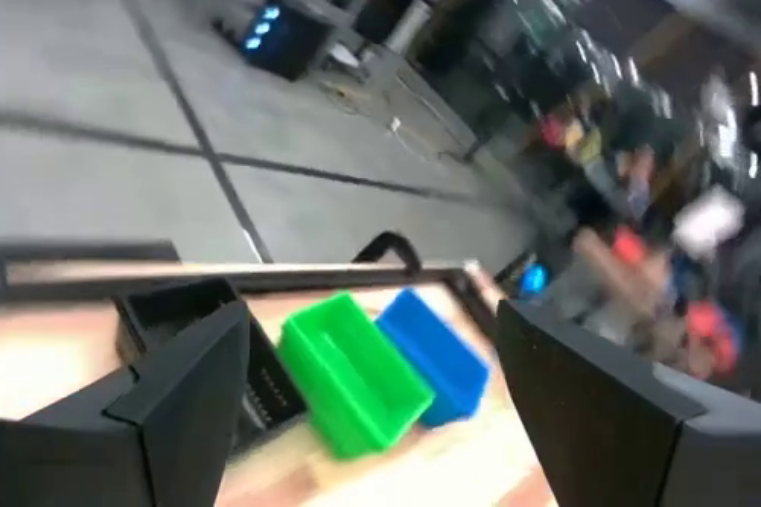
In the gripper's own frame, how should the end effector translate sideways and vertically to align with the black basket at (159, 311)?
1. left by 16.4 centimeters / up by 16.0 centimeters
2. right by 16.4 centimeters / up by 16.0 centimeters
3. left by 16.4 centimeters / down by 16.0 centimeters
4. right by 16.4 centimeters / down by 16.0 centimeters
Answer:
3. left by 16.4 centimeters / down by 16.0 centimeters
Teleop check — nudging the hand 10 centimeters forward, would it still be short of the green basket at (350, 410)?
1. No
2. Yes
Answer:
2. Yes
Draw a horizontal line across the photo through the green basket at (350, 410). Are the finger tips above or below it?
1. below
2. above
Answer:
2. above
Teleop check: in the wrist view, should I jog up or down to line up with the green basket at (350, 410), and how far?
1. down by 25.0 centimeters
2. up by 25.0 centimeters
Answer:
1. down by 25.0 centimeters
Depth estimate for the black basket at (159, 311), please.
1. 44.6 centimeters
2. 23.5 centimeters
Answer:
1. 44.6 centimeters
